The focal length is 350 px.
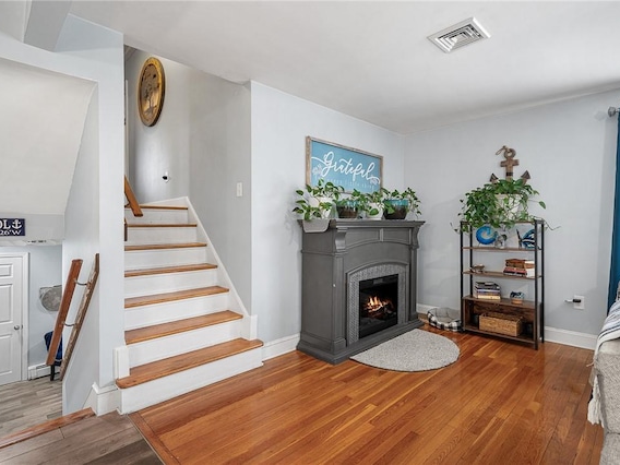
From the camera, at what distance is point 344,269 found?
3.04 m

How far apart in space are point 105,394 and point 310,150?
250cm

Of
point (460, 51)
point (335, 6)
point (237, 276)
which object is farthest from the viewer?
point (237, 276)

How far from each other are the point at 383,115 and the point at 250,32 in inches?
78.2

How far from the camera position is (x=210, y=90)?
11.1ft

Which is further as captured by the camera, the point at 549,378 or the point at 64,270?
the point at 64,270

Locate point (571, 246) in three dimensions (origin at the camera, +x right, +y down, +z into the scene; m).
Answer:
(2.54, 0.13, 3.29)

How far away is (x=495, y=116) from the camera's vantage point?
3.75 meters

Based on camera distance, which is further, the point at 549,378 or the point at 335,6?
the point at 549,378

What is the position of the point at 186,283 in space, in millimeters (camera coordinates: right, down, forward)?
(-1118, 459, 3157)

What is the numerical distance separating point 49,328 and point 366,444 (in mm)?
5947

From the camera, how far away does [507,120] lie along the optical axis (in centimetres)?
367

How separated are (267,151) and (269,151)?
0.01 m

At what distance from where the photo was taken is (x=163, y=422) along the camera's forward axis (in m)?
2.08

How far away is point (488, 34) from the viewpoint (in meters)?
2.11

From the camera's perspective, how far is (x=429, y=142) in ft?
14.2

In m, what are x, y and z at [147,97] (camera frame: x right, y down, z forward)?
(-2.18, -1.81, 4.71)

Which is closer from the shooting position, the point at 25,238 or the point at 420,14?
the point at 420,14

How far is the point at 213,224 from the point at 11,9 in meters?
2.02

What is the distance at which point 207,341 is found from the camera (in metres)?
2.80

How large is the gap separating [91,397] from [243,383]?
984 millimetres

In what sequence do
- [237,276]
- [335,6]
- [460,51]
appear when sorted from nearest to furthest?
1. [335,6]
2. [460,51]
3. [237,276]

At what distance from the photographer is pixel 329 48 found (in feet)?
7.65
